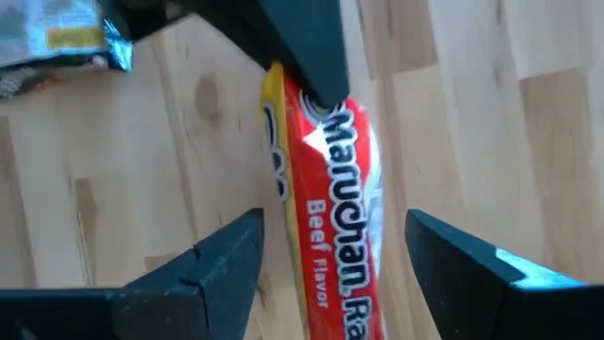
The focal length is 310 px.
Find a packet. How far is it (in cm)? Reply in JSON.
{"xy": [324, 143], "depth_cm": 9.0}
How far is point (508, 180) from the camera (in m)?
0.190
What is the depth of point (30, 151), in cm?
22.6
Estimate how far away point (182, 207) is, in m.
0.214
